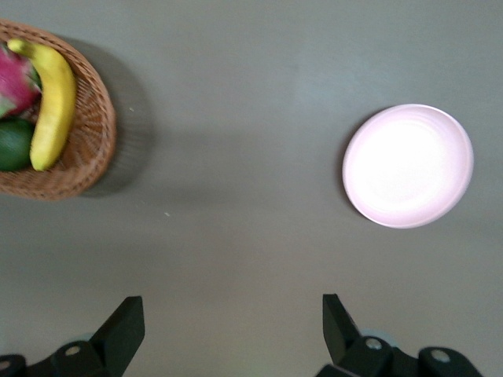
Q: Say the pink plate @ x=407, y=168 is blown leftward. Does it drift toward the middle or the edge of the image?
A: the middle
Q: If a spotlight crossed the photo starting at the left edge, would it light the smooth yellow banana after or before lighting the centre?
A: before
